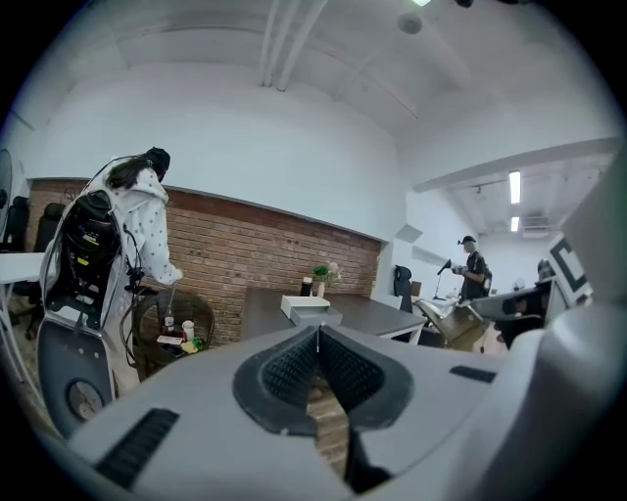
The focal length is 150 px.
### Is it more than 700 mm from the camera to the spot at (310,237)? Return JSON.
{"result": true}

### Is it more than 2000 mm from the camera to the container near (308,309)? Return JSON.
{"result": false}

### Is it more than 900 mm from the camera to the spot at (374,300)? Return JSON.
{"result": true}

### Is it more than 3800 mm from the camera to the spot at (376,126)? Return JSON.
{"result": false}

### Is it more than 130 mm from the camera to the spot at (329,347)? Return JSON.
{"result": false}

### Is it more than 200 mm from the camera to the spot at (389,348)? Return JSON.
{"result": false}

